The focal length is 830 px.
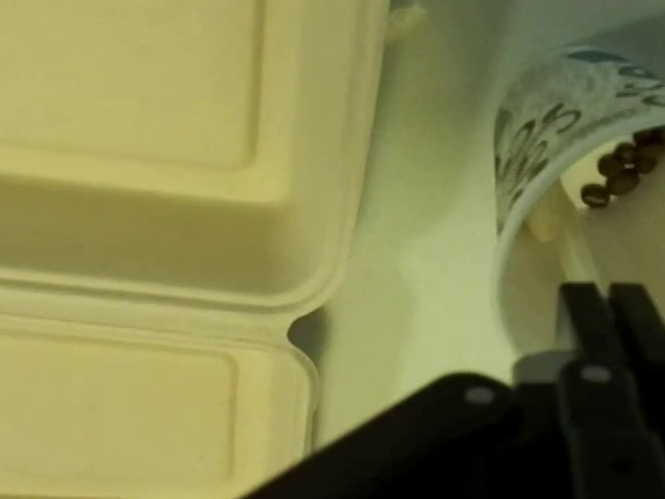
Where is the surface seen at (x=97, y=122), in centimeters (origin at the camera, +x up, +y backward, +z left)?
(4.4, -30.3, 8.1)

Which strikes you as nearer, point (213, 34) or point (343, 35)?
point (343, 35)

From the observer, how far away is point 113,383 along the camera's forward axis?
35.7 cm

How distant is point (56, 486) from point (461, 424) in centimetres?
32.0

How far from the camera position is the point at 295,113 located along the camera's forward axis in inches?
11.57

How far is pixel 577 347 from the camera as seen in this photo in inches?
5.37

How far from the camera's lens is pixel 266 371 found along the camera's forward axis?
0.338 m

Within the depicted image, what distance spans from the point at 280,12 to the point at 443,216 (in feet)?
0.312

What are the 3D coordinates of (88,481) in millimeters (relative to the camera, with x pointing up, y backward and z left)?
(-103, -386, 107)

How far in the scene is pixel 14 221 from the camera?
304mm

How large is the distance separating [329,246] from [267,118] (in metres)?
0.053

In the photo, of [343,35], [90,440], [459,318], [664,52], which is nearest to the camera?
[343,35]

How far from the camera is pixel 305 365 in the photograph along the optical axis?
302mm

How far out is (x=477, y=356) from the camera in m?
0.344

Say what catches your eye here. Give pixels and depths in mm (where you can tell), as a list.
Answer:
- unfolded beige box (6, 62): 295 mm
- pale spoon (576, 256)

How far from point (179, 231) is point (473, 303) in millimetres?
117

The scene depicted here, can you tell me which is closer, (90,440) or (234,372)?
(234,372)

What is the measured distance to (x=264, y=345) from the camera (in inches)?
11.63
